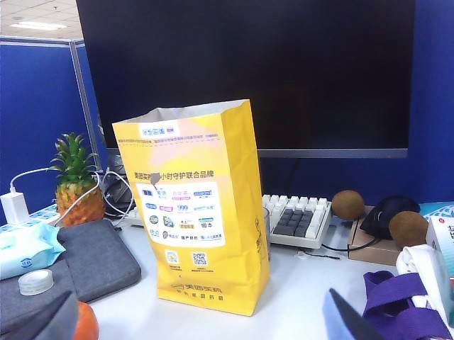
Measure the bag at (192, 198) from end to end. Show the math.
Real span ≈ 28.6 cm
Edges: (180, 108), (208, 307)
Span in pixels = √((208 − 180)² + (307 − 108)²) = 201 px
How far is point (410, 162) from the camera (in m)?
0.61
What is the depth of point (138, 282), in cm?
54.1
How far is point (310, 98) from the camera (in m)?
0.53
